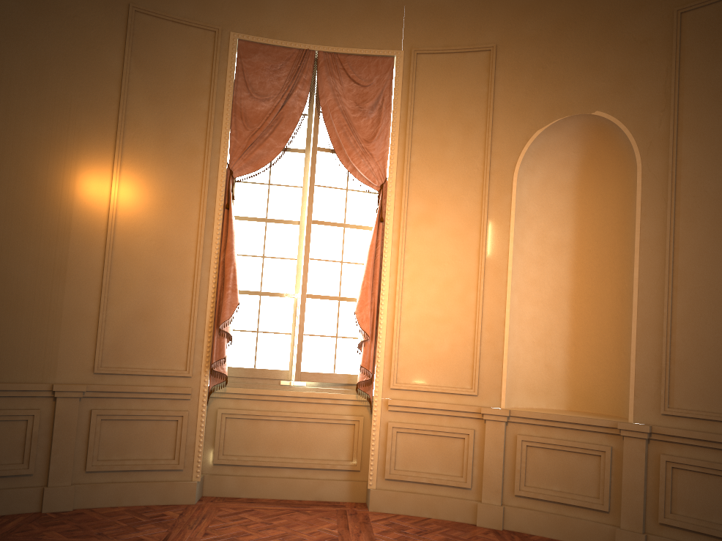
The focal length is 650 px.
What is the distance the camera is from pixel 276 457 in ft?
17.5

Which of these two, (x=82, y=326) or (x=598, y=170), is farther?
(x=598, y=170)

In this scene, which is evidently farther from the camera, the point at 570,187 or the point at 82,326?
the point at 570,187

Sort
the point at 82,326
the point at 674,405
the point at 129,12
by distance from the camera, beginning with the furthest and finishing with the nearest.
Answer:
the point at 129,12, the point at 82,326, the point at 674,405

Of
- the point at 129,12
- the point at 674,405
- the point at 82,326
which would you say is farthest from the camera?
the point at 129,12

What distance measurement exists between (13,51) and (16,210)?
1.10 m

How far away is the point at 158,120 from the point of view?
517cm

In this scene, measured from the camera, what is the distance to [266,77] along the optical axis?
5439mm

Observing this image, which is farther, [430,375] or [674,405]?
[430,375]

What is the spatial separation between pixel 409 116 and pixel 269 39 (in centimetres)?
132

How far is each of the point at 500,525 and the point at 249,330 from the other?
251 centimetres

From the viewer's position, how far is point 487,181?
5142 mm

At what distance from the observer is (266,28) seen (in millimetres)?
5496

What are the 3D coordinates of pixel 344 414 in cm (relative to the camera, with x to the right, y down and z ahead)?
(-14, 121, 540)

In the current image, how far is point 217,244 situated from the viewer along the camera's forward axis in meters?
5.23

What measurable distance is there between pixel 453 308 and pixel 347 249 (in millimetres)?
1050

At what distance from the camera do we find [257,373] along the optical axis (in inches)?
212

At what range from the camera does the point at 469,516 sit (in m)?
4.83

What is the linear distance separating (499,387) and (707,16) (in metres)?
2.96

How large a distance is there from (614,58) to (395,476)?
141 inches

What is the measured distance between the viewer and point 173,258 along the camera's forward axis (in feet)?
16.8

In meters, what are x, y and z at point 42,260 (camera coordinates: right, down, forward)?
(-2.25, -0.07, 4.69)

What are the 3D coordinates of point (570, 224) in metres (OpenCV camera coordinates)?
(1.70, -0.38, 5.25)
